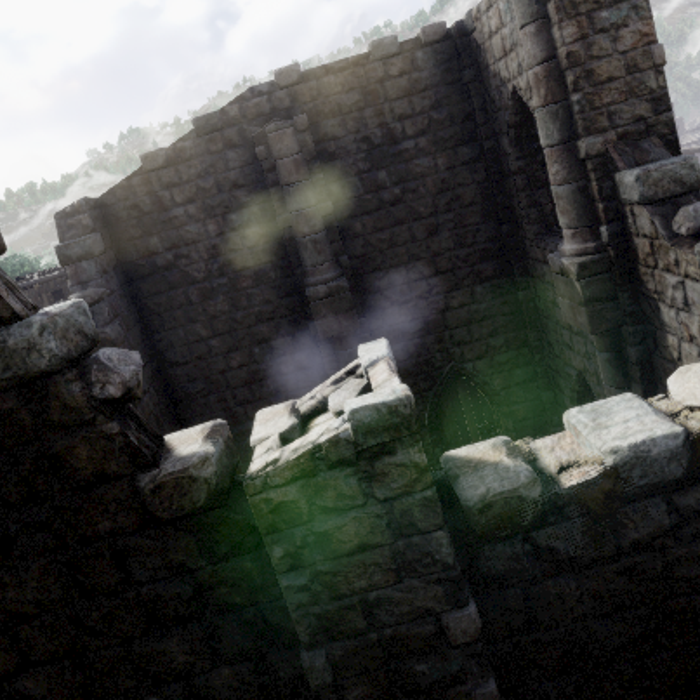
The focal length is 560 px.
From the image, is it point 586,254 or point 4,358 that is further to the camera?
point 586,254

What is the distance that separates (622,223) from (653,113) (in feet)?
5.31

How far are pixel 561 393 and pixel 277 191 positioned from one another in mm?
8223

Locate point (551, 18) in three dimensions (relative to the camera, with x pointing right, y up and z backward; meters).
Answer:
(2.90, 4.77, -7.59)

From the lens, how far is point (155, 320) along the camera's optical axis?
44.5 ft

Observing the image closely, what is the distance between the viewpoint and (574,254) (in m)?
8.92

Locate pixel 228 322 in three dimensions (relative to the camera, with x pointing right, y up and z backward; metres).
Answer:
(-3.04, 0.71, -13.70)

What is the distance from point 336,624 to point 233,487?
132 cm

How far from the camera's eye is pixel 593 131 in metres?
7.95

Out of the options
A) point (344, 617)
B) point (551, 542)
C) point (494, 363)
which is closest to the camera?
point (344, 617)

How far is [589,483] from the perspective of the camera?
4.64 metres

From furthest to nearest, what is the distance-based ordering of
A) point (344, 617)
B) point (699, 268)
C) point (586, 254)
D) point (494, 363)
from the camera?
point (494, 363), point (586, 254), point (699, 268), point (344, 617)

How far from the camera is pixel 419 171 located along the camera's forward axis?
1283 cm

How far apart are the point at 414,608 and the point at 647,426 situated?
7.52ft

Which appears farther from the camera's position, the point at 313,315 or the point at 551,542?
the point at 313,315

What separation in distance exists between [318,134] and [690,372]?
9.75 meters

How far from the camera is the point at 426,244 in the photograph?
13.4 m

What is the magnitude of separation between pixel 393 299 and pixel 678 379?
899cm

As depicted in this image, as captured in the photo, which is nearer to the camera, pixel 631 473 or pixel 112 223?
pixel 631 473

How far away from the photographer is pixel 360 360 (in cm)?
486

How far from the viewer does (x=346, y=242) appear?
43.5ft

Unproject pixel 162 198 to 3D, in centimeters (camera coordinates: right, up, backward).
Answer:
(-448, 358, -1262)

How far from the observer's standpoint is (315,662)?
4551 millimetres
